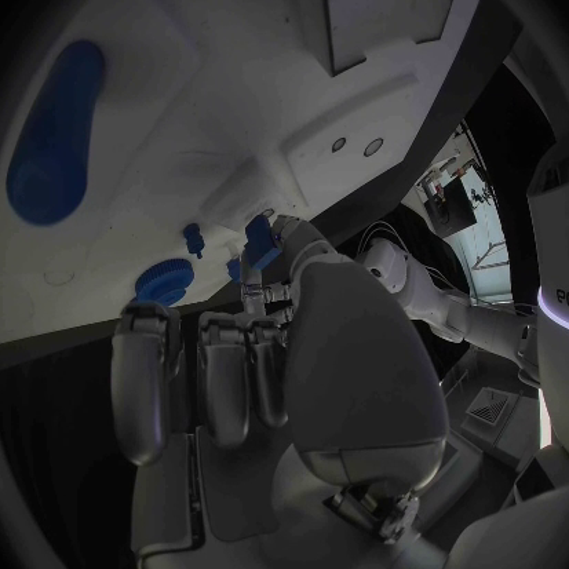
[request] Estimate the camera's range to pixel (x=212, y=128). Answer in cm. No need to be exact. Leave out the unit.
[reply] 8
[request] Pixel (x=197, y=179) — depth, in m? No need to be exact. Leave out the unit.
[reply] 0.10
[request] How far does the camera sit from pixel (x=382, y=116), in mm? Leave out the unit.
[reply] 111
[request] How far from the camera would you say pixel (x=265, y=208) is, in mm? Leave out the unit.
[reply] 159
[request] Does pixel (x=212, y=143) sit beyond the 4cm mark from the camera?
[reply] Yes
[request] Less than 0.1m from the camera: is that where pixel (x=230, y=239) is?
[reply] No
